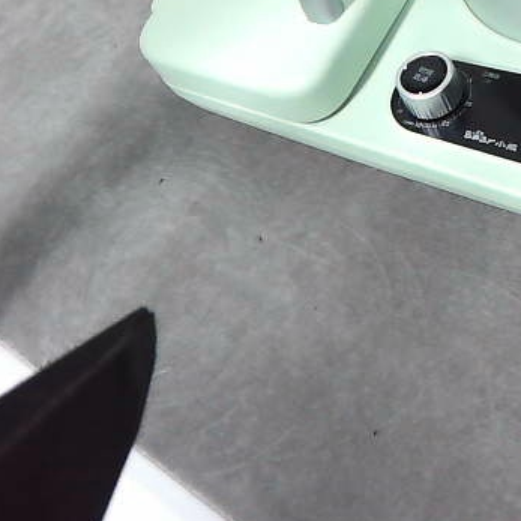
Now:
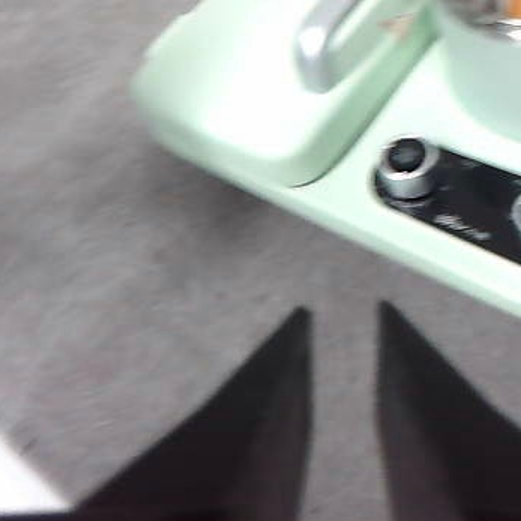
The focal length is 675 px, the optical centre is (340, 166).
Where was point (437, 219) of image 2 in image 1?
[465, 136]
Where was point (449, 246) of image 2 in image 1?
[481, 162]
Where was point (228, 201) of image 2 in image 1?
[255, 146]
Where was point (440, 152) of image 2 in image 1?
[461, 66]
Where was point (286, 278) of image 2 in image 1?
[321, 215]
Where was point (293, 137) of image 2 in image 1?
[308, 71]
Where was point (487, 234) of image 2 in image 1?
[518, 145]
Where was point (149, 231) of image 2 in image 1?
[182, 186]
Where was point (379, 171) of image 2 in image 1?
[400, 95]
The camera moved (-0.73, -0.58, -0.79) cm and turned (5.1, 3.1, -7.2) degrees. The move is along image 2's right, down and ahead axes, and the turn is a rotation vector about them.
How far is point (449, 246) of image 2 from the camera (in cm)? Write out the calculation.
Same point in image 1: (481, 162)
Lens distortion: small
Corrected for the turn = (481, 162) rotated by (-5.1, -3.1, 7.2) degrees = (440, 237)
Disparity in x = 440 − 449 = -9 px, too small to triangulate
Estimated depth ≈ 36.1 cm
